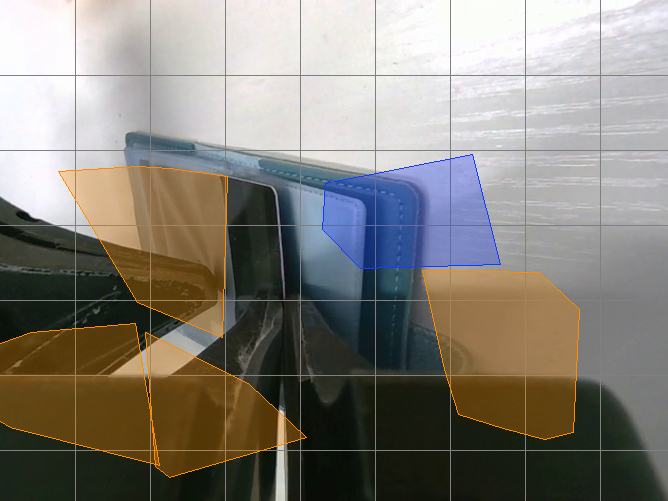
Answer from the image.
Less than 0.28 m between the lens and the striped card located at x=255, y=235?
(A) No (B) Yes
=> B
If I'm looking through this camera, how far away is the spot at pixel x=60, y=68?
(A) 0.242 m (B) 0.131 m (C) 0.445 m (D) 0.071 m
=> A
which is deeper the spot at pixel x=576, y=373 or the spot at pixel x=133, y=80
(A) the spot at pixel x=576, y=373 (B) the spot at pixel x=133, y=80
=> B
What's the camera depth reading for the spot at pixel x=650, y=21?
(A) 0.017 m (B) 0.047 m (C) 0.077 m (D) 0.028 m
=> C
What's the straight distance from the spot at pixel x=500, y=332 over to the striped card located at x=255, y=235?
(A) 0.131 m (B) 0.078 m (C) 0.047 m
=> B
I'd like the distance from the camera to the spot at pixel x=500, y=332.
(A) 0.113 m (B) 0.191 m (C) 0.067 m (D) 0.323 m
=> A
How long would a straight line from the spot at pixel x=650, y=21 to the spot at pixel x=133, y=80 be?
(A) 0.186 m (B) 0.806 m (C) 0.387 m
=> A
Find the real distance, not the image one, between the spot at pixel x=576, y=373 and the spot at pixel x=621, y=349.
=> 0.012 m.
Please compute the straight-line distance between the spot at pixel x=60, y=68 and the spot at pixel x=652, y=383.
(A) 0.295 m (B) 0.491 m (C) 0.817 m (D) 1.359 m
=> A
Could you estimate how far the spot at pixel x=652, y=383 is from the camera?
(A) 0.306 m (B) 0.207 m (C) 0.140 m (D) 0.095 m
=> D
